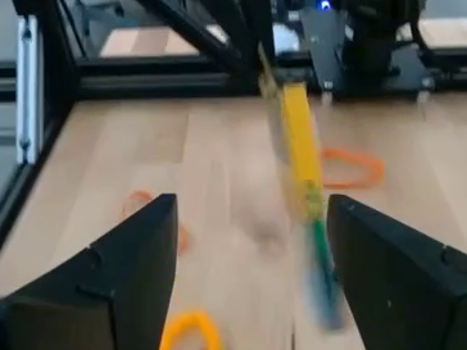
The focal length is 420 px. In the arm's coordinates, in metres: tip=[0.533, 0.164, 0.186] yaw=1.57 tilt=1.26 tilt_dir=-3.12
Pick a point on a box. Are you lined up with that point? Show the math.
Box: at (298, 157)
Going straight down, the gripper lands: below the picture
Offset right in the picture ≈ 0.018 m
Offset up in the picture ≈ 0.048 m
Picture right, in the arm's axes = (cos(yaw), sin(yaw)) = (cos(1.57), sin(1.57)) = (0.001, 1.000)
Picture up, in the arm's axes = (-sin(yaw), cos(yaw)) = (-1.000, 0.001)
Move = offset right × picture right + offset up × picture up = 0.018 × (0.001, 1.000) + 0.048 × (-1.000, 0.001) = (-0.048, 0.018) m
Target = tip + move = (0.533, 0.164) + (-0.048, 0.018) = (0.485, 0.182) m
Distance to move = √((-0.048)² + 0.018²) = 0.051 m
Lined up (within 0.02 m)? 0.051 ≥ 0.02, so no
